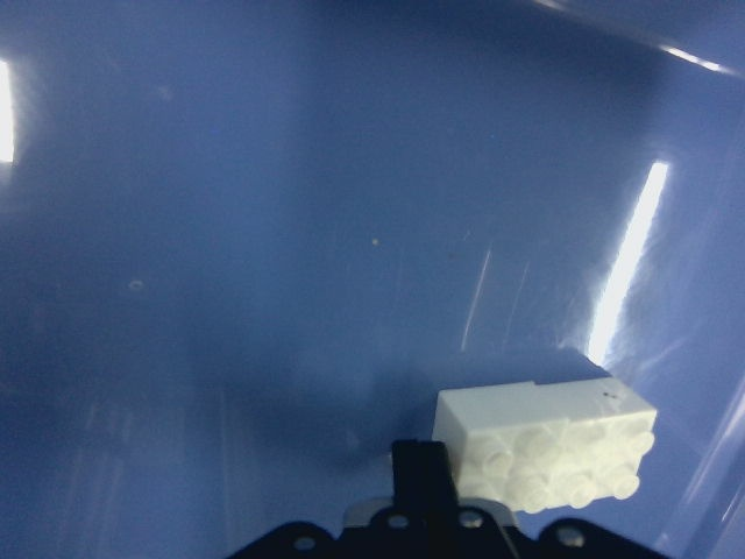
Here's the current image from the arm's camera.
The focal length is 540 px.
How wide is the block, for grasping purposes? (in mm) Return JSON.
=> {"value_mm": 34}
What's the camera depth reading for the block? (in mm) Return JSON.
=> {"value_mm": 149}
